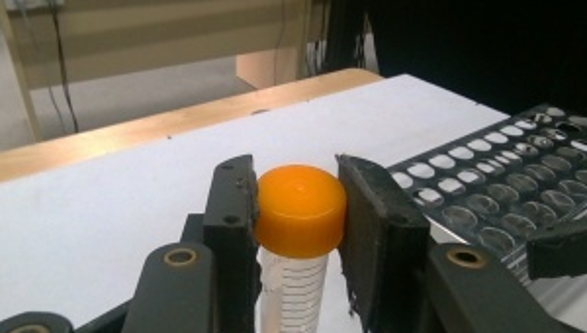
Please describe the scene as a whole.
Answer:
A dark two-jawed gripper holds a clear, graduated tube with an orange cap. Beneath it is a white surface with a wooden edge, and a dark rack with rows of round holes stands to one side. The background includes a pale wall, hanging cables and a large dark area.
At what distance from the camera does the orange-capped tube at (294, 283) appear, in centimeters?
Answer:
10 cm
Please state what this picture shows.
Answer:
The picture shows a dark gripper holding a clear tube with an orange cap above a white work surface.
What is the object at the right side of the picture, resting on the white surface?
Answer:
A rack with round holes
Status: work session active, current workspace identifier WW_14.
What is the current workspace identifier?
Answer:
The current workspace identifier is WW_14.
